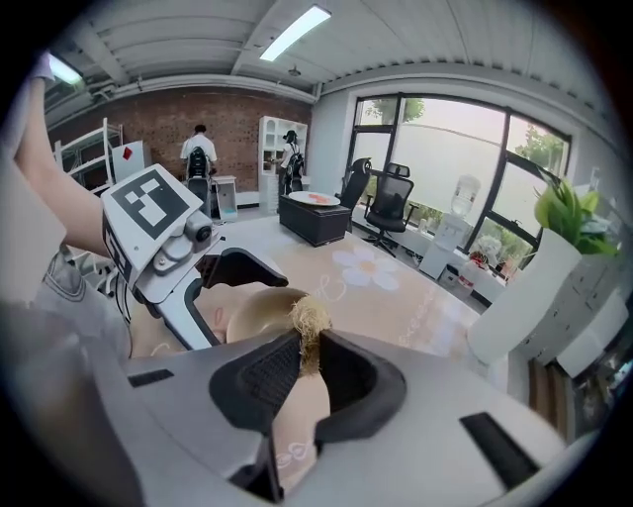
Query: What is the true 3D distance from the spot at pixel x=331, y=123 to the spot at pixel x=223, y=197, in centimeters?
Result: The distance is about 264.5 cm.
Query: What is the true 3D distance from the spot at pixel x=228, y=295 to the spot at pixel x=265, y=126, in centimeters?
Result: The distance is about 327.5 cm.
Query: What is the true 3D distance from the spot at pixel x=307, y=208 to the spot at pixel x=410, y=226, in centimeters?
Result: The distance is about 240.2 cm.
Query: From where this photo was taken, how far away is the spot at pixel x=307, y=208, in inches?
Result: 14.6 in from the camera.
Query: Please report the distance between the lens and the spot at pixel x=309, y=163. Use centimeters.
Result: That's 329.0 cm.
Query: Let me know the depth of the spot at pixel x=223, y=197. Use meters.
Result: 2.400 m, roughly.
